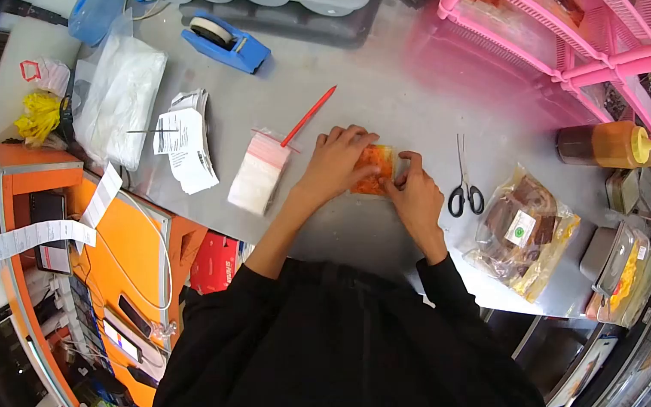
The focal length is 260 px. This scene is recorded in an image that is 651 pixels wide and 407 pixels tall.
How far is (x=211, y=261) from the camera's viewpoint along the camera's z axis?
39.08 inches

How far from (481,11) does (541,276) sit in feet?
1.910

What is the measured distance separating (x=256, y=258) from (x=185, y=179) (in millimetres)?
242

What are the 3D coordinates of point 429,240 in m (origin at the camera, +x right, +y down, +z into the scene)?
(0.144, 0.053, 0.348)

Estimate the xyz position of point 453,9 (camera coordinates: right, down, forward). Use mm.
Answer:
(206, -334, 318)

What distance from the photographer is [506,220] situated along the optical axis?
39.3cm

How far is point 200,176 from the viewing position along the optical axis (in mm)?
449

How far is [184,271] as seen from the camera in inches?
23.21

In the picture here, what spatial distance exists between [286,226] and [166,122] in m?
0.331

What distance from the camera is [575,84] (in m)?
0.302

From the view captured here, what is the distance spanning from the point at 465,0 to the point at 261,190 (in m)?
0.544

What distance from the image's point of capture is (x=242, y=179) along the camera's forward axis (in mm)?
446

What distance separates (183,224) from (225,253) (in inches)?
18.22

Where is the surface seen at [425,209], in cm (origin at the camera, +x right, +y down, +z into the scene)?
(13.9, 0.9, 35.2)

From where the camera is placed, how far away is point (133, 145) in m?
0.428

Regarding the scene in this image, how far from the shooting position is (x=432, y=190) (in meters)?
0.365

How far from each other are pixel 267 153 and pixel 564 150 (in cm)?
57.2

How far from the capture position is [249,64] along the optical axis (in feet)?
1.321
